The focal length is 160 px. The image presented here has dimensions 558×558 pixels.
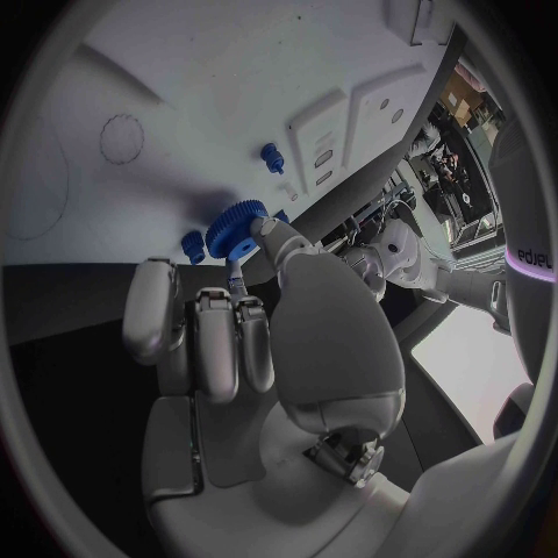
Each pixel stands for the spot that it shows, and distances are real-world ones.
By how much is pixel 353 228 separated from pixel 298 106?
4.460ft

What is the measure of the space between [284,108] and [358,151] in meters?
0.14

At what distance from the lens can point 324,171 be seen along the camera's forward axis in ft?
0.54

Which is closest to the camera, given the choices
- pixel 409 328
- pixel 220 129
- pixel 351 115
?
pixel 220 129

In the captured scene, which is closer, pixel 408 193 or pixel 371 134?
pixel 371 134

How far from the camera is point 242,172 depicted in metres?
0.11

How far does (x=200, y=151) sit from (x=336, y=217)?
45.9cm

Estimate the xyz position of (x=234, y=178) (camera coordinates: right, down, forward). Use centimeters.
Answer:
(-3.3, -6.5, 11.5)

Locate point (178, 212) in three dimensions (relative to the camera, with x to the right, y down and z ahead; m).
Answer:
(-0.075, -0.042, 0.105)

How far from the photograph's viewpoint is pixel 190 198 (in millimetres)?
102

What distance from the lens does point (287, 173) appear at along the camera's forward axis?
14.8 cm

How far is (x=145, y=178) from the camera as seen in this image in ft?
0.22

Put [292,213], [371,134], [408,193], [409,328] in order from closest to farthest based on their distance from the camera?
[371,134] < [292,213] < [408,193] < [409,328]

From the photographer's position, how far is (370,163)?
0.24 metres

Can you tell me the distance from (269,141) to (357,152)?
14.2 cm

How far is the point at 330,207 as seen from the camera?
337 millimetres

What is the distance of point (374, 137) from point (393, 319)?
3165 mm

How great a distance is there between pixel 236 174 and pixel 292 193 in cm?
6.8

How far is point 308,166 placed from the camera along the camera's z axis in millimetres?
142

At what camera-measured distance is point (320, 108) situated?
0.09m

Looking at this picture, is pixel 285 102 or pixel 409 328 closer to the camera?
pixel 285 102

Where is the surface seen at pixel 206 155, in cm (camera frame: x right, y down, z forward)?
(-4.3, -6.3, 8.2)
